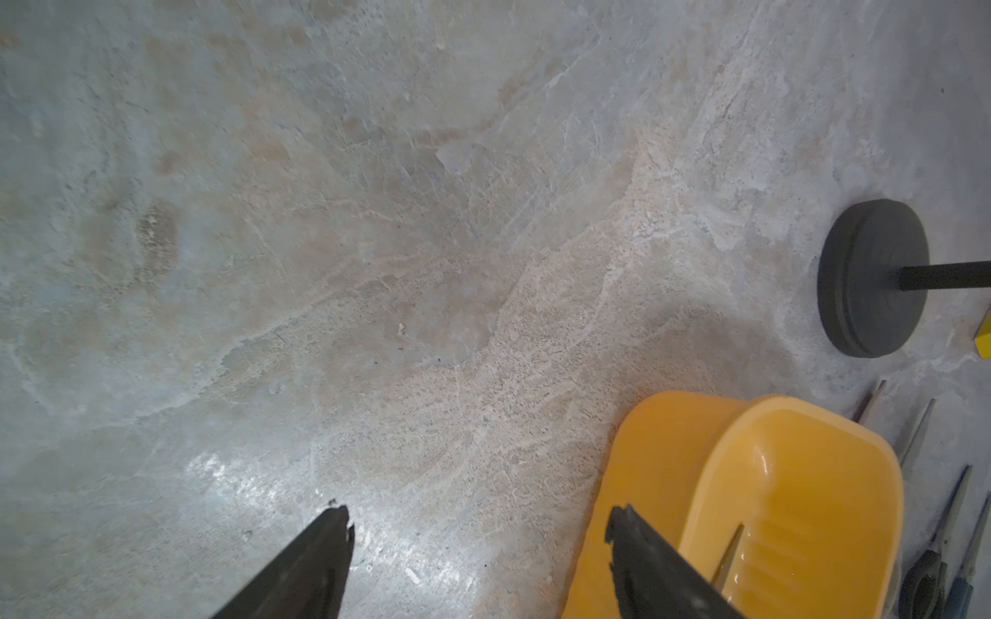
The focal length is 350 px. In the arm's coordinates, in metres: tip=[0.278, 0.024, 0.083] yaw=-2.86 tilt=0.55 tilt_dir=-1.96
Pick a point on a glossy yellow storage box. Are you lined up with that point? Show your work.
Glossy yellow storage box: pixel (769, 475)
Where the gripper would land: (428, 429)
Offset right in the image ≈ 0.227 m
Offset up in the image ≈ -0.053 m
Image right, in the arm's axes = (cos(yaw), sin(yaw)) = (cos(-2.86), sin(-2.86)) = (-0.961, -0.278)
Image up, in the arm's axes = (-sin(yaw), cos(yaw)) = (0.278, -0.961)
Move = offset right × image right + offset up × image up = 0.227 × (-0.961, -0.278) + (-0.053) × (0.278, -0.961) = (-0.233, -0.012) m
New position = tip + move = (0.278, 0.024) + (-0.233, -0.012) = (0.045, 0.012) m
Distance to move = √((-0.233)² + (-0.012)²) = 0.233 m
Lined up (within 0.02 m)? 0.233 ≥ 0.02, so no
